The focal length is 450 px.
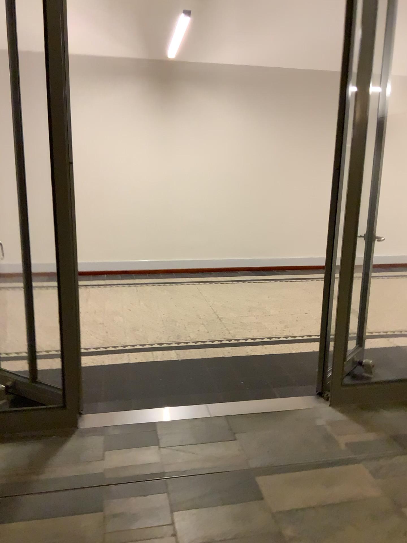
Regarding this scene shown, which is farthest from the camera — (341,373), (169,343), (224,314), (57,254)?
(224,314)

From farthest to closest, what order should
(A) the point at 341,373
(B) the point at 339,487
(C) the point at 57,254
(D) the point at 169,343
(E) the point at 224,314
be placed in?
(E) the point at 224,314 → (D) the point at 169,343 → (A) the point at 341,373 → (C) the point at 57,254 → (B) the point at 339,487

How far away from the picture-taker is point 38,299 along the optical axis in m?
3.50

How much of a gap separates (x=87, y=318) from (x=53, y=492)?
2439 millimetres

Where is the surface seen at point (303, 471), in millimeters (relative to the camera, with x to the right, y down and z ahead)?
(529, 1080, 2371)

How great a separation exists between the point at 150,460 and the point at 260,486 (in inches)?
23.3

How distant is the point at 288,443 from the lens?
260cm

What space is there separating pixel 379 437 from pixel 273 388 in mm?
799

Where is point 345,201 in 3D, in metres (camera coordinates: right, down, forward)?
(0.90, -0.40, 2.83)

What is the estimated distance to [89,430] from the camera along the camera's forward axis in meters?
2.65

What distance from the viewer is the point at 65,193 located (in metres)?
2.47

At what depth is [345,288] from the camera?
9.64ft

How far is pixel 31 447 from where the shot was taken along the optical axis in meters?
2.47

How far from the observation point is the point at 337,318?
9.58ft

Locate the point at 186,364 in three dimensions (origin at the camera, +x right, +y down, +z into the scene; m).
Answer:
(-0.13, 0.79, 3.60)

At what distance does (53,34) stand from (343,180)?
1.89 metres

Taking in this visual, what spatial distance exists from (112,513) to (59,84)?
2.15 meters

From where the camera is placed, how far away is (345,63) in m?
2.69

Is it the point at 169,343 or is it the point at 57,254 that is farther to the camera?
the point at 169,343

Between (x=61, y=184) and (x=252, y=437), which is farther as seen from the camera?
(x=252, y=437)

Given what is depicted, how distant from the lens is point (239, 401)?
3049 mm

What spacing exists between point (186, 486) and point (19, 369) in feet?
5.93
